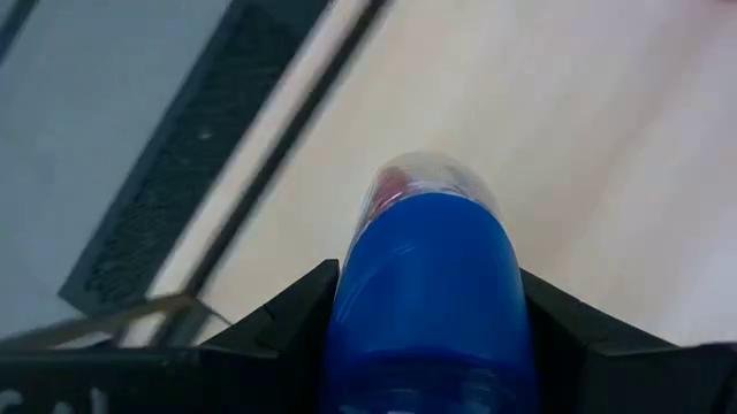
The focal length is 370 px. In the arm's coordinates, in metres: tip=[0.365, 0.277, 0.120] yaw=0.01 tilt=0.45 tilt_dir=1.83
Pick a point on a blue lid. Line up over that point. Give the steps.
Blue lid: pixel (426, 300)
Spot straight below the gripper: (406, 275)
Gap right in the image ≈ 0.005 m
Gap up in the image ≈ -0.001 m
Image right, in the arm's axes = (cos(yaw), sin(yaw)) = (cos(0.01), sin(0.01)) = (1.000, 0.010)
Image up, in the arm's axes = (-sin(yaw), cos(yaw)) = (-0.010, 1.000)
Move = gap right × image right + gap up × image up = 0.005 × (1.000, 0.010) + (-0.001) × (-0.010, 1.000) = (0.005, -0.001) m
New position = tip + move = (0.365, 0.277) + (0.005, -0.001) = (0.370, 0.276) m
Length of the move = √(0.005² + (-0.001)²) = 0.005 m
Lined up before the move (within 0.02 m)? 0.005 < 0.02, so yes
